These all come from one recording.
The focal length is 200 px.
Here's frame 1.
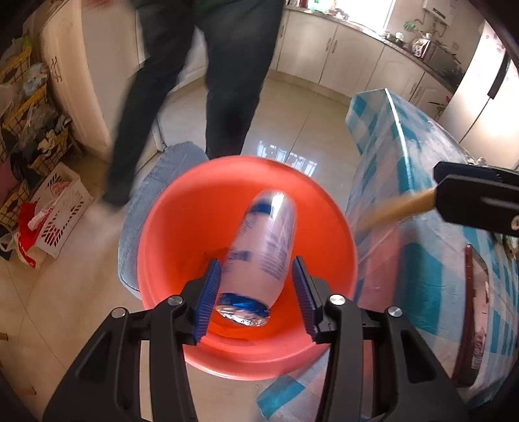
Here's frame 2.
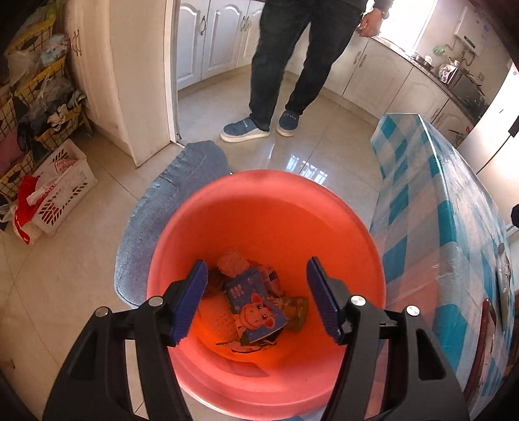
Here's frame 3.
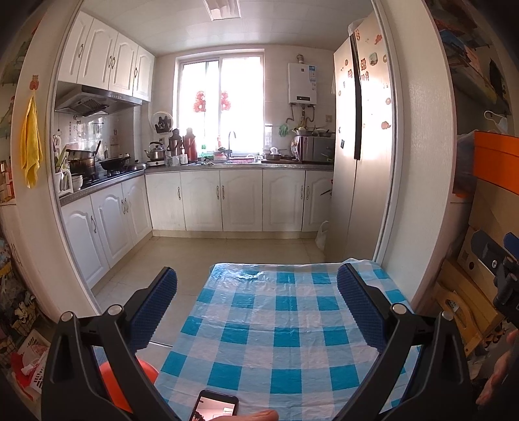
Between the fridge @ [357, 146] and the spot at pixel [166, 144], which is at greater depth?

spot at pixel [166, 144]

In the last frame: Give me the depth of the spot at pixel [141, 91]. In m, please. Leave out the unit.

1.68

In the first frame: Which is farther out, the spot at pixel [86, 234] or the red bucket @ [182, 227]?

spot at pixel [86, 234]

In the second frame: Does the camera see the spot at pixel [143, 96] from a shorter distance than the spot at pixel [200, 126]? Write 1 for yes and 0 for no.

1

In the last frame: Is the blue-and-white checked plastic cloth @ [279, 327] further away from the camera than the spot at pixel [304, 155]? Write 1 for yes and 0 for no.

0

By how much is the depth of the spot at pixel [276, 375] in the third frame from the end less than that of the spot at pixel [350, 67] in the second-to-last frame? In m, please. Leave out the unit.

1.06

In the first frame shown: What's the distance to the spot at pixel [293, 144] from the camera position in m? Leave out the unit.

1.06

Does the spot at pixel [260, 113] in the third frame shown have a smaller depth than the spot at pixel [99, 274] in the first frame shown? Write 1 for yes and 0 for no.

0

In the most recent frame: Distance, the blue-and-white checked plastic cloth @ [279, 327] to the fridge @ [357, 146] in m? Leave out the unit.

1.06

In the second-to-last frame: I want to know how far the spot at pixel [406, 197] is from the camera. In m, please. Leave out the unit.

0.24

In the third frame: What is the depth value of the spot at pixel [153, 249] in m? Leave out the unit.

1.78

